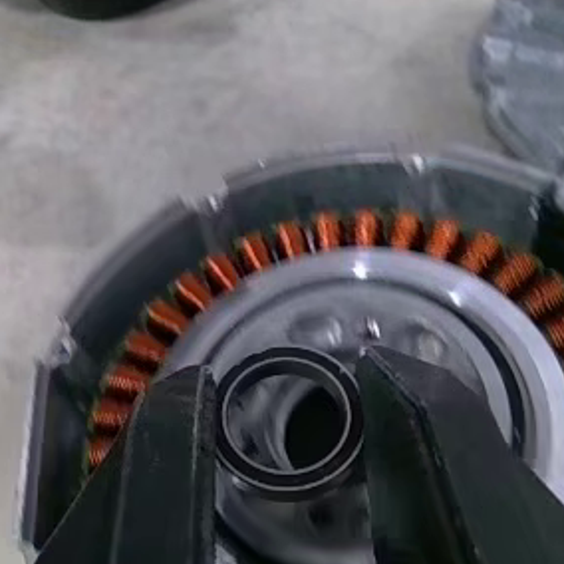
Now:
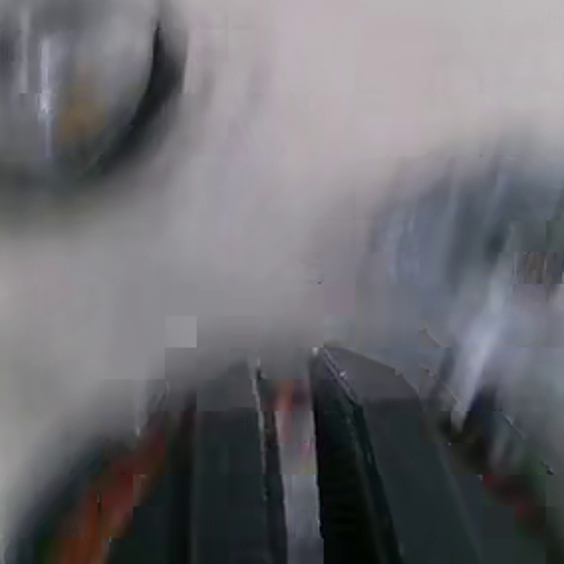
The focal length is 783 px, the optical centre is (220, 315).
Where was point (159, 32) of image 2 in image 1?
out of view
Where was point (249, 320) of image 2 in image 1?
[328, 131]
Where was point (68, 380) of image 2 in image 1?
[127, 180]
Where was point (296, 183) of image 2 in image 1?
out of view
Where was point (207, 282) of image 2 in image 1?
[283, 92]
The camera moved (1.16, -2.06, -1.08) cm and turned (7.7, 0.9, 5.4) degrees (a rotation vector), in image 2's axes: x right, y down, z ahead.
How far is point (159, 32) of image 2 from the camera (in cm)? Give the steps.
In image 1: out of view, so can't triangulate
Depth by eye ≈ 27.9 cm
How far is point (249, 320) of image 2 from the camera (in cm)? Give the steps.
In image 1: (328, 131)
Lens distortion: small
Corrected for the turn = (328, 131) rotated by (-7.7, -0.9, -5.4) degrees = (301, 231)
Shift in y = 231 − 320 = -89 px
Pixels from centre = 231 − 315 = -84 px
Depth = (focal length × move down − pixels from centre × move ahead) / shift = (783 × (-2.06) − (-84) × (-1.08)) / (-89) = (-1612.98 − 90.72) / (-89) = -1703.7 / (-89) = 19.1 cm
